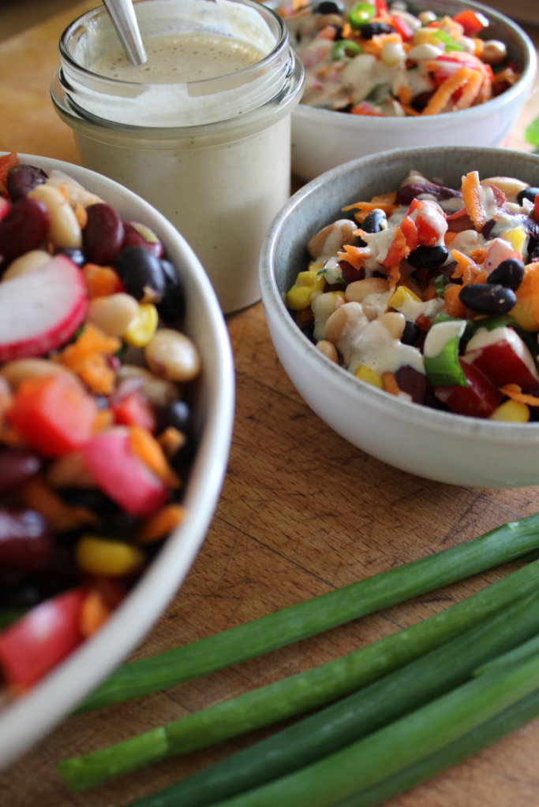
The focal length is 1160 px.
[INFO] sensor-to-shredded carrot located at (54,506) distance: 19.6 cm
[INFO] depth separation the corn kernel located at (106,556) to the black bean located at (172,295): 3.6 cm
[INFO] camera depth of the diced red bell pepper located at (54,414): 19.4 cm
[INFO] the sliced green onion located at (444,353) camera distance: 24.7 cm
[INFO] point (511,304) z distance from camera: 24.8 cm
